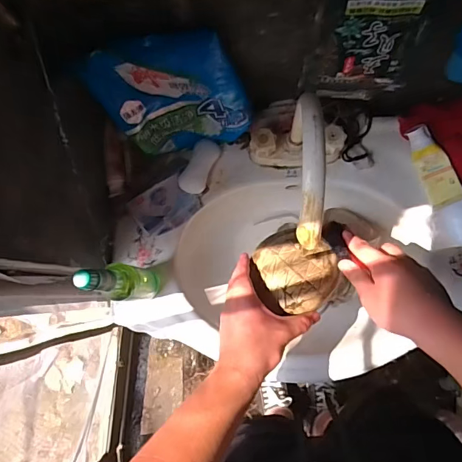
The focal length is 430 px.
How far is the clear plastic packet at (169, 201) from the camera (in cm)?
66.3
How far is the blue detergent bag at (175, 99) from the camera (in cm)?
57.3
